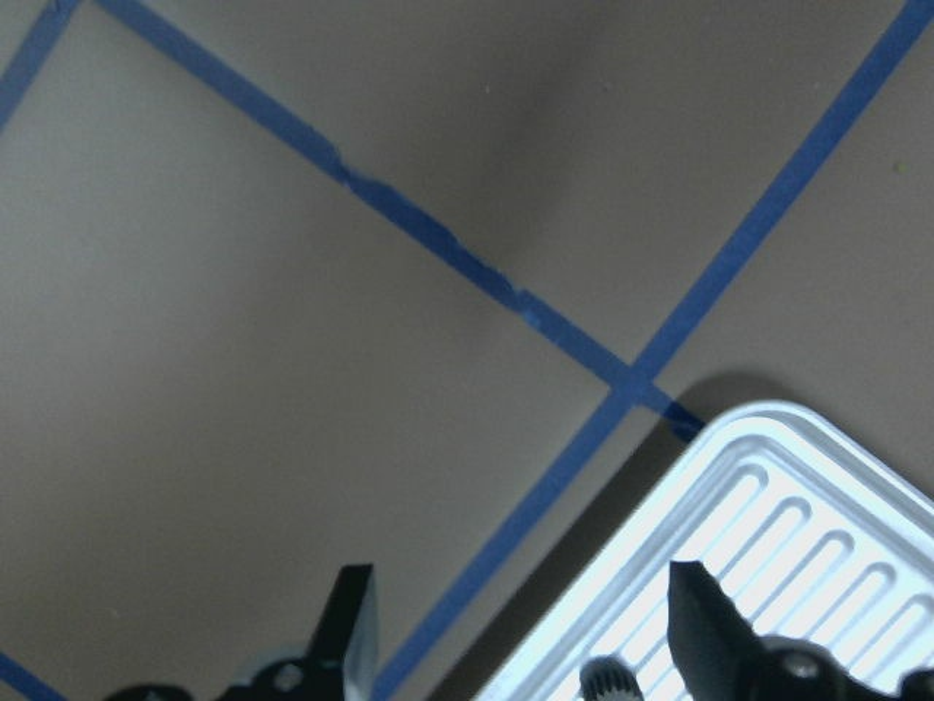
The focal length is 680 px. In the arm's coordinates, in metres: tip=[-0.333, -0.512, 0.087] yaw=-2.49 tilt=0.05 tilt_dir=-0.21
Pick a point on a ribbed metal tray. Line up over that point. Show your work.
Ribbed metal tray: pixel (812, 533)
Where the gripper would land: (511, 490)
Offset right in the image ≈ 0.107 m
Offset up in the image ≈ -0.018 m
Image right, in the arm's axes = (cos(yaw), sin(yaw)) = (cos(-2.49), sin(-2.49)) = (-0.795, -0.606)
Image up, in the arm's axes = (-sin(yaw), cos(yaw)) = (0.606, -0.795)
Move = offset right × image right + offset up × image up = 0.107 × (-0.795, -0.606) + (-0.018) × (0.606, -0.795) = (-0.096, -0.051) m
Goal = tip + move = (-0.333, -0.512) + (-0.096, -0.051) = (-0.429, -0.563) m
Distance to move = √((-0.096)² + (-0.051)²) = 0.109 m
Lined up already (within 0.02 m)? 0.109 ≥ 0.02, so no
